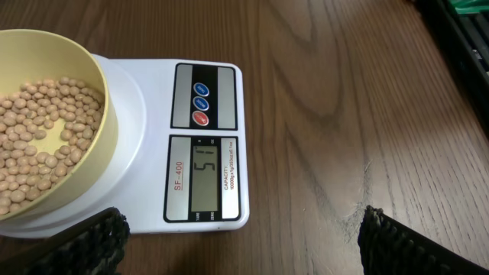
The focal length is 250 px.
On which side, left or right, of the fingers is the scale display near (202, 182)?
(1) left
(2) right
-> 1
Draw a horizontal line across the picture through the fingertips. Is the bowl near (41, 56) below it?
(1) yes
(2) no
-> 2
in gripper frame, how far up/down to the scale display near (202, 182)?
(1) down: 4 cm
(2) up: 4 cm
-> 1
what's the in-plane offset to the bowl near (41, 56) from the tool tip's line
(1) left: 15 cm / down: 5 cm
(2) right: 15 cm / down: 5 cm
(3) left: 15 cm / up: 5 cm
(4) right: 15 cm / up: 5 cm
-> 3
